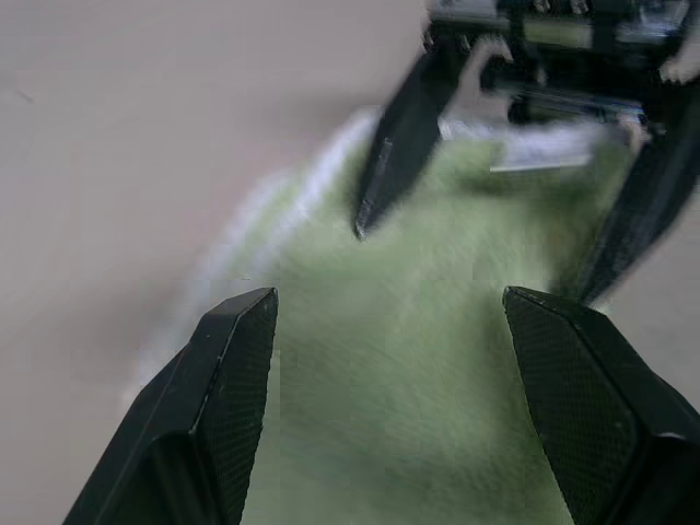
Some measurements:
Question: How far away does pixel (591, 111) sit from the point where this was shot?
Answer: ~13.5 cm

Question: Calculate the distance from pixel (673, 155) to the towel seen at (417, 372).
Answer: ~8.8 cm

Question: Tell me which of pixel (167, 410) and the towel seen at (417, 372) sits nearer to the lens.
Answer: Pixel (167, 410)

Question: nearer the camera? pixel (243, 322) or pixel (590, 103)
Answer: Pixel (243, 322)

